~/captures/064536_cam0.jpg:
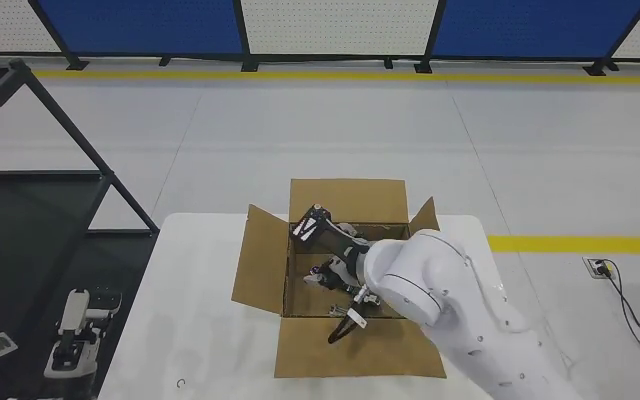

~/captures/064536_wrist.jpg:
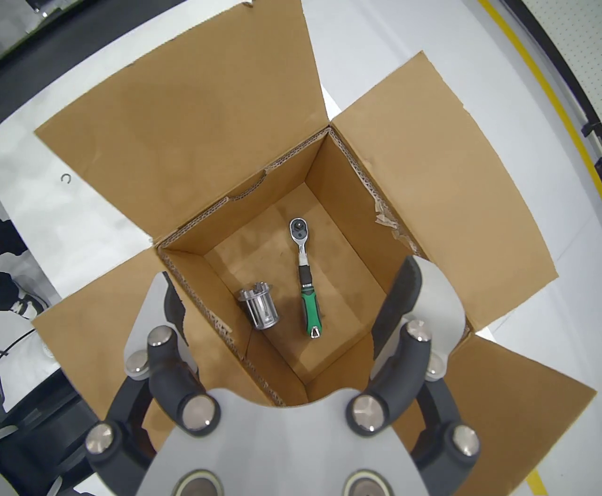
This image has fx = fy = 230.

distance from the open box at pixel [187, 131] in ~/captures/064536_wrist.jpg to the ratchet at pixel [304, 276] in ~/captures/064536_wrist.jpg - 26.4 centimeters
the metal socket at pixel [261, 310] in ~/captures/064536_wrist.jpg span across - 4.4 centimeters
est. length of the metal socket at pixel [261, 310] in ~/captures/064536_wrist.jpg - 6.5 centimeters
